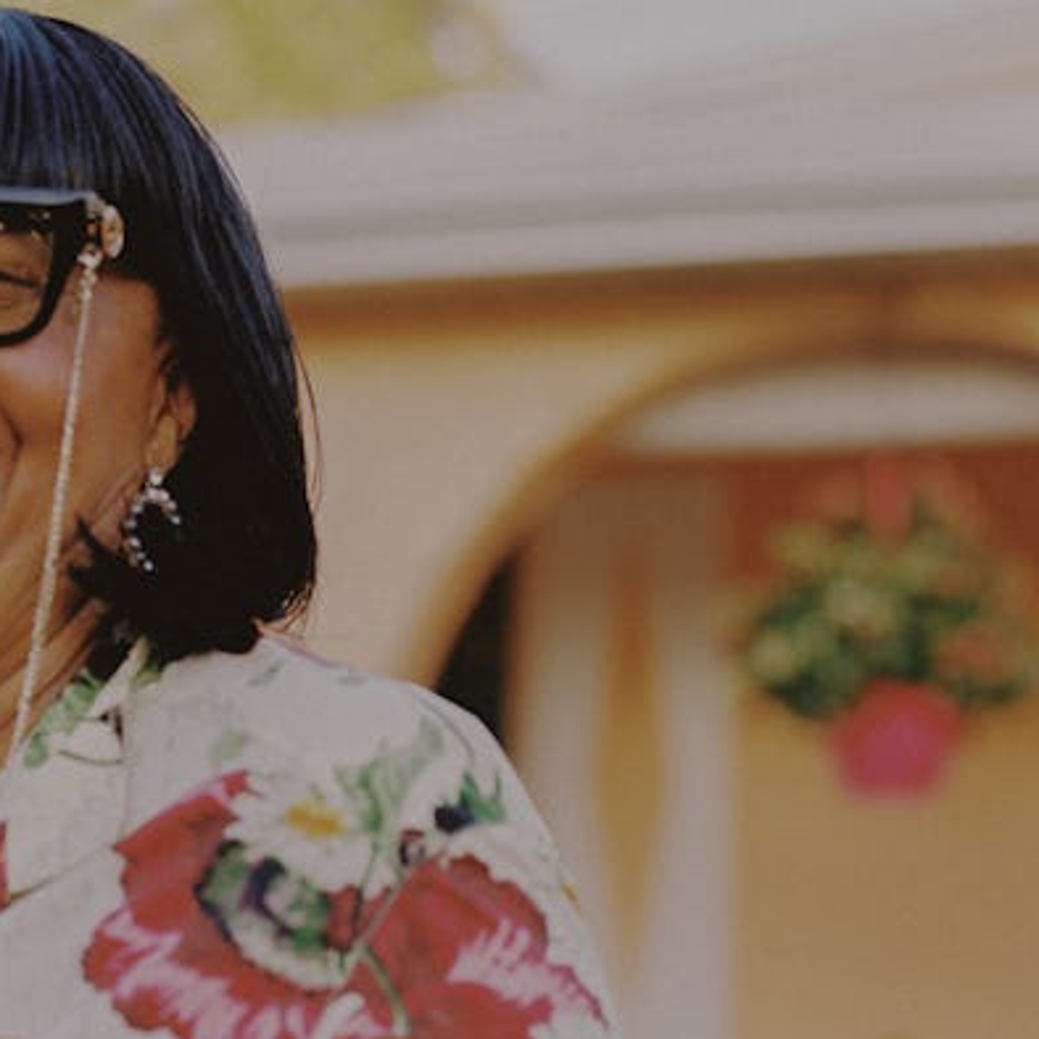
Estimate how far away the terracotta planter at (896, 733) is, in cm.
677.3
